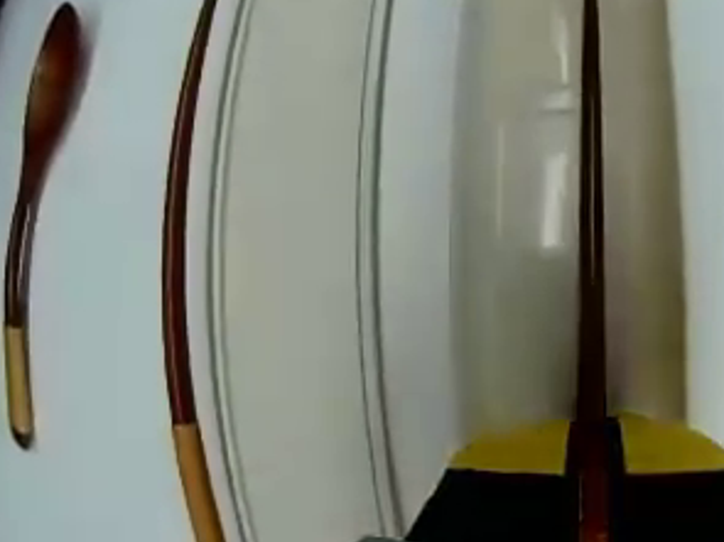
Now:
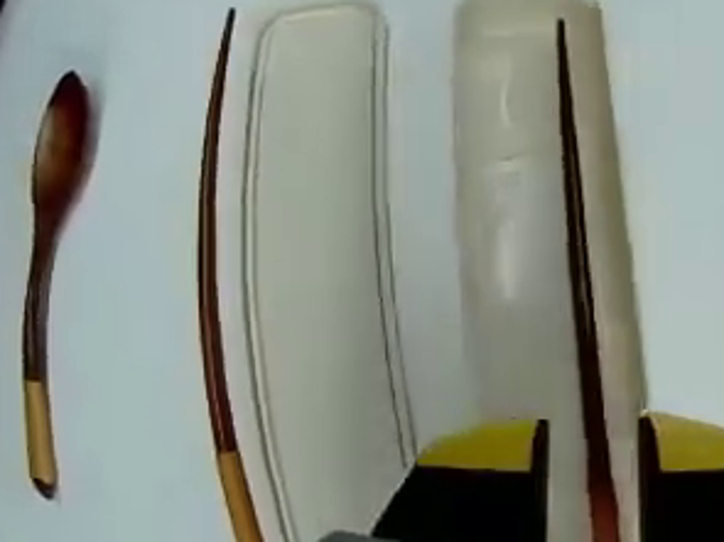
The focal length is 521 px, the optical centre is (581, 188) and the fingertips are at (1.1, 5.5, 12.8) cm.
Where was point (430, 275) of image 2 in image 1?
[420, 210]
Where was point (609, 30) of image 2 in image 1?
out of view
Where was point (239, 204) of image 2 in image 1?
[214, 135]
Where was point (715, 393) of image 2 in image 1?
out of view
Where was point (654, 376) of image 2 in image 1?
[693, 361]
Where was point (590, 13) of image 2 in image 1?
out of view
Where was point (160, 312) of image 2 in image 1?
[128, 260]
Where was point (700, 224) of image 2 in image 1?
out of view
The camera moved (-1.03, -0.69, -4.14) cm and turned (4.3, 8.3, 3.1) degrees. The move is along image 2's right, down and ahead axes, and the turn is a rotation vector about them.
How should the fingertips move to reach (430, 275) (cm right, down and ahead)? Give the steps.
Match in image 1: (420, 210)
Lens distortion: small
Corrected for the turn = (420, 210) rotated by (-4.3, -8.3, -3.1) degrees = (334, 263)
Parallax in x = 334 − 430 = -96 px
Pixels from centre = 334 − 581 = -247 px
Depth = (focal length × move right − pixels from centre × move ahead) ÷ parallax = (521 × (-1.03) − (-247) × (-4.14)) ÷ (-96) = (-536.63 − 1022.58) ÷ (-96) = -1559.21 ÷ (-96) = 16.2 cm
Right of the camera ≈ -4.9 cm
Down from the camera ≈ 2.8 cm
From the fingertips = (right, down, depth) − fingertips = (-4.9, 2.8, 16.2) − (1.1, 5.5, 12.8) = (-6.0, -2.7, 3.4) cm
Between the fingers? no
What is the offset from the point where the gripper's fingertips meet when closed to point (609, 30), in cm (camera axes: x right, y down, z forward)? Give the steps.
Match in image 1: out of view, so can't triangulate
Depth ≈ 20.6 cm
Right of the camera ≈ 1.1 cm
Down from the camera ≈ -6.5 cm
From the fingertips = (right, down, depth) − fingertips = (1.1, -6.5, 20.6) − (1.1, 5.5, 12.8) = (0.0, -12.0, 7.8) cm
Between the fingers? no
